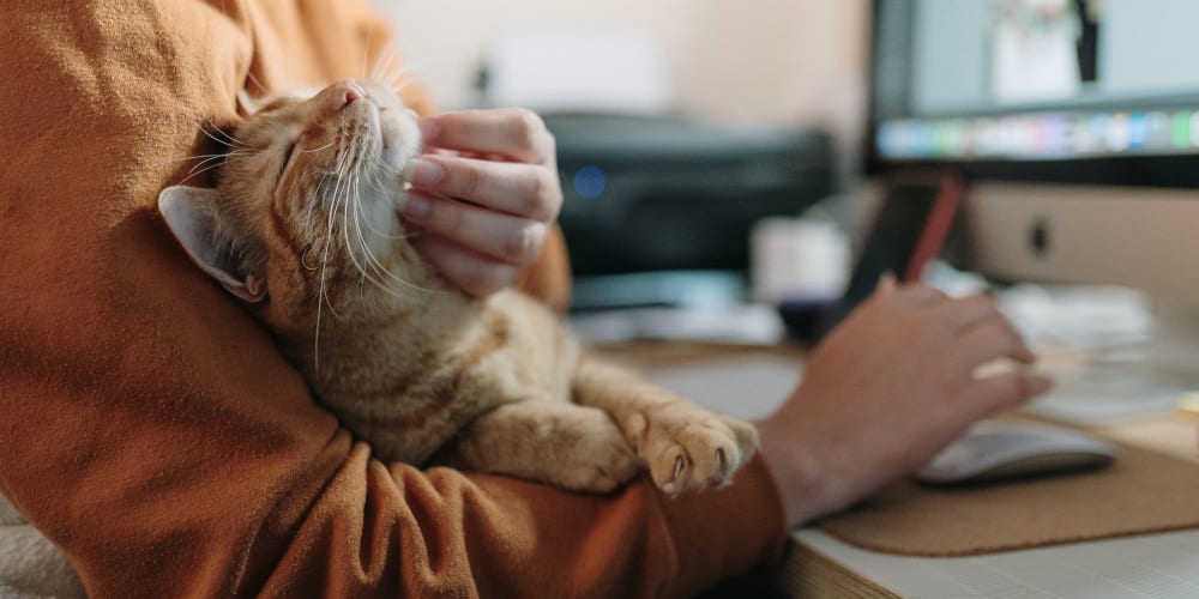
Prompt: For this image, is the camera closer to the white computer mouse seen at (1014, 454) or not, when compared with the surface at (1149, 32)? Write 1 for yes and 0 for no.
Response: 1

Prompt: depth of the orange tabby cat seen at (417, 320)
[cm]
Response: 65.6

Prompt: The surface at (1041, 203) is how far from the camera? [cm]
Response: 86.1

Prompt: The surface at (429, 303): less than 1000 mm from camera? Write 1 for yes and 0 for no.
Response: 1

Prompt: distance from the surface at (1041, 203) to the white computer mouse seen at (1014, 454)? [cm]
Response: 27.3

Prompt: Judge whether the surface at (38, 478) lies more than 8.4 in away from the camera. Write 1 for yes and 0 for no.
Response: 1

